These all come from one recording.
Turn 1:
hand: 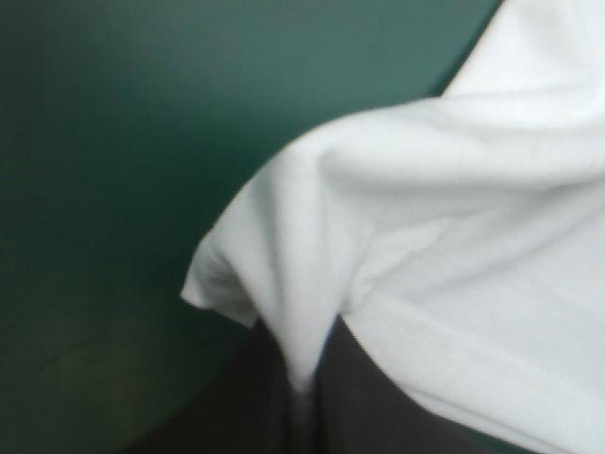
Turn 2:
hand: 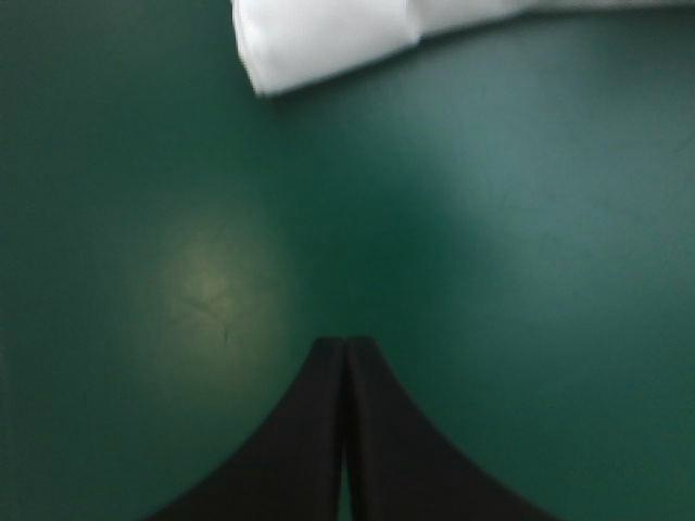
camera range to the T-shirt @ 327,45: 0.226 m
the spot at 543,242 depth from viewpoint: 0.237 m
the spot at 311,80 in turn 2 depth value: 0.245 m
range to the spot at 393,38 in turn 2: 0.228 m
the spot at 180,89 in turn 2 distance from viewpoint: 0.255 m
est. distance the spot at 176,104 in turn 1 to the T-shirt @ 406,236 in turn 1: 0.083 m
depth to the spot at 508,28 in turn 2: 0.231 m
